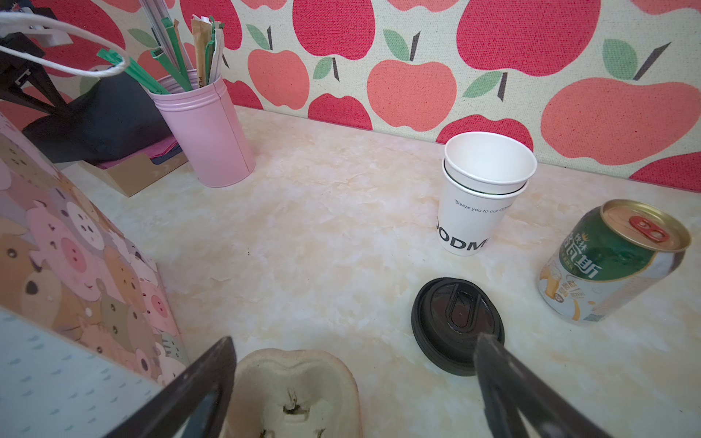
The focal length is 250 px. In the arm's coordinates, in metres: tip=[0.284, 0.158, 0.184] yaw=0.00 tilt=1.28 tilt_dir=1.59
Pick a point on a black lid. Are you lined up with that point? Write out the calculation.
Black lid: pixel (454, 312)
Going straight down, the gripper lands at: (360, 407)
Offset right in the picture ≈ 0.095 m
Offset up in the picture ≈ 0.078 m
Picture right, in the arm's axes = (cos(yaw), sin(yaw)) = (cos(0.00), sin(0.00)) = (1.000, 0.000)
Picture up, in the arm's axes = (-sin(yaw), cos(yaw)) = (0.000, 1.000)
Move = offset right × picture right + offset up × picture up = 0.095 × (1.000, 0.000) + 0.078 × (0.000, 1.000) = (0.095, 0.078) m
New position = tip + move = (0.284, 0.158) + (0.095, 0.078) = (0.379, 0.236) m
Distance to move = √(0.095² + 0.078²) = 0.123 m
Lined up (within 0.02 m)? 0.123 ≥ 0.02, so no
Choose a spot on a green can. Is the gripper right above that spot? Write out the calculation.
Green can: pixel (624, 247)
Going straight down, the gripper lands at: (360, 407)
Offset right in the picture ≈ 0.213 m
Offset up in the picture ≈ 0.086 m
Picture right, in the arm's axes = (cos(yaw), sin(yaw)) = (cos(0.00), sin(0.00)) = (1.000, 0.000)
Picture up, in the arm's axes = (-sin(yaw), cos(yaw)) = (0.000, 1.000)
Move = offset right × picture right + offset up × picture up = 0.213 × (1.000, 0.000) + 0.086 × (0.000, 1.000) = (0.213, 0.086) m
New position = tip + move = (0.284, 0.158) + (0.213, 0.086) = (0.497, 0.244) m
Distance to move = √(0.213² + 0.086²) = 0.230 m
Lined up (within 0.02 m)? 0.230 ≥ 0.02, so no
